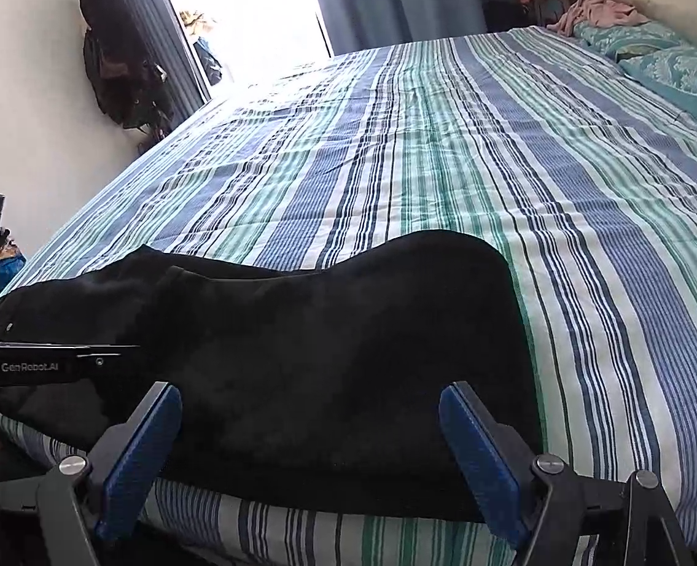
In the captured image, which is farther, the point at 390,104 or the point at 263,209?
the point at 390,104

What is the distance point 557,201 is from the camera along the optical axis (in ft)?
1.146

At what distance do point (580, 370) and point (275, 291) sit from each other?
207 mm

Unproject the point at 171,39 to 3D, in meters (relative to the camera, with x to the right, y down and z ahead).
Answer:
(-1.288, -1.864, 2.189)

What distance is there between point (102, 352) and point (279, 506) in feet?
0.484

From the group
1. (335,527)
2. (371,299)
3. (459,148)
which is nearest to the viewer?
(335,527)

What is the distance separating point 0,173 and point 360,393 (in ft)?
7.595

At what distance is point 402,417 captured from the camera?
0.172 meters

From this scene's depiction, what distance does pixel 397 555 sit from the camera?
0.516 feet

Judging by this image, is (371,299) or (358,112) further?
(358,112)

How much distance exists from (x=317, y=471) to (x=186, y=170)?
2.370 feet

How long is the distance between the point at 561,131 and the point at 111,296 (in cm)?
65.8

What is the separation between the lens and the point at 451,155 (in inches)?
19.16

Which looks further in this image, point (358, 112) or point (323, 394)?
point (358, 112)

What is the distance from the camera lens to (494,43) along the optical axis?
45.50 inches

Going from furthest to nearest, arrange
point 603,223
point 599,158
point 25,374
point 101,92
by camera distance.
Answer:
point 101,92
point 599,158
point 603,223
point 25,374

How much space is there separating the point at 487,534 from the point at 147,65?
278.0cm

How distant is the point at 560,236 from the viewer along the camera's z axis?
0.970 ft

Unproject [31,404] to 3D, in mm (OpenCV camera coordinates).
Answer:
(-287, 113, 241)

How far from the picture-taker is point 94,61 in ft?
5.847

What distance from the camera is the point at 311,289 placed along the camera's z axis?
0.246 m

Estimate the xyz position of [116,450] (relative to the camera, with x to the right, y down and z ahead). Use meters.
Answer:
(-0.055, 0.041, 0.073)

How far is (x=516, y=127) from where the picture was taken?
529mm
